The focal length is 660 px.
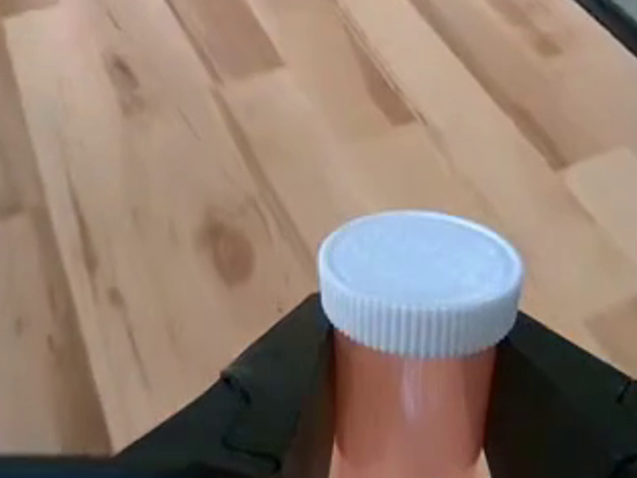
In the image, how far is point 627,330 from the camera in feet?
0.870

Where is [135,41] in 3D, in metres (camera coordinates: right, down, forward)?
(-0.101, -0.110, 0.368)

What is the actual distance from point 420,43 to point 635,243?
0.161 meters

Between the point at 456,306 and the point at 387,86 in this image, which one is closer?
the point at 456,306

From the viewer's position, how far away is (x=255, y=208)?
11.85 inches

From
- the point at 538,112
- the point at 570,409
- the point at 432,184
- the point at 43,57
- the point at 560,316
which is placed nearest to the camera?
the point at 570,409

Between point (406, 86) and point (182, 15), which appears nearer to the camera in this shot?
point (406, 86)

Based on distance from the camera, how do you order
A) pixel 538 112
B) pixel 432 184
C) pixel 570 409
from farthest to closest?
pixel 538 112, pixel 432 184, pixel 570 409

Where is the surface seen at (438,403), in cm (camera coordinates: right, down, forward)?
(1.6, 2.2, 8.7)

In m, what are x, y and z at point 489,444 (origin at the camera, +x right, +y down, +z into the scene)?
(0.024, 0.029, 0.093)

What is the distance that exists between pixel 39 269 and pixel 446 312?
24.2 cm

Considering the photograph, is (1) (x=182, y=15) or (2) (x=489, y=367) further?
(1) (x=182, y=15)

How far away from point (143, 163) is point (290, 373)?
258 mm

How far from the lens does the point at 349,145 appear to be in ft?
1.060

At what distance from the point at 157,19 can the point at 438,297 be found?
0.344 m

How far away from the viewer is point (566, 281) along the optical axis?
0.912 ft

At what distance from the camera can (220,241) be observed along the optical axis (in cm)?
29.1

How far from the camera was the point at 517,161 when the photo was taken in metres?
0.316

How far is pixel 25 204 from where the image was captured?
0.303 metres

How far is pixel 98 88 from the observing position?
0.346 m

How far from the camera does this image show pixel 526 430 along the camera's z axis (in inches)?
3.17

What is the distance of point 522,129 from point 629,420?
0.931 feet

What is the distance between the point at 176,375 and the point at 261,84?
6.45 inches
